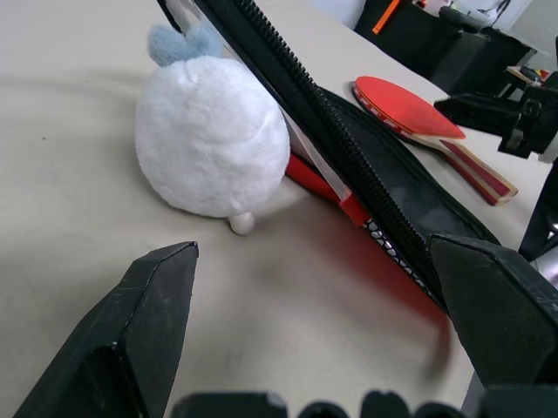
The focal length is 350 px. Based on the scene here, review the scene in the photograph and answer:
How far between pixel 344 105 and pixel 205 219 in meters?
0.22

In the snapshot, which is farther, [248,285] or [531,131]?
[531,131]

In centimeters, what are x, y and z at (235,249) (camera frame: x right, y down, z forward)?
(-1.8, 1.7, 15.3)

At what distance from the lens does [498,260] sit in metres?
0.07

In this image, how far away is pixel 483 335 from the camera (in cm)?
7.7

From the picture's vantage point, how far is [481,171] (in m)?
0.33

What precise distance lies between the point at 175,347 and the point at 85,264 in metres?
0.06

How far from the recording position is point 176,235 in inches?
5.75

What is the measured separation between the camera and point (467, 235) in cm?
23.6

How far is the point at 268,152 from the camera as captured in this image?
0.14 meters

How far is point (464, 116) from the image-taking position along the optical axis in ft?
1.00

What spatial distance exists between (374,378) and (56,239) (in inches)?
5.16

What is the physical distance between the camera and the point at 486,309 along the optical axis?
0.249 ft

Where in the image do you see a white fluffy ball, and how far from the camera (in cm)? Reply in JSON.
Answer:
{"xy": [213, 138], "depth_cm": 12.7}

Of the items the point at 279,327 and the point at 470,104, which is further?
the point at 470,104

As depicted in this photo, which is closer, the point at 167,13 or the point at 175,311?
the point at 175,311

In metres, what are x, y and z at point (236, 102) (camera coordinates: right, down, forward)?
(-0.015, -0.041, 0.128)

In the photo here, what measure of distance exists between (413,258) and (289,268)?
0.190 feet
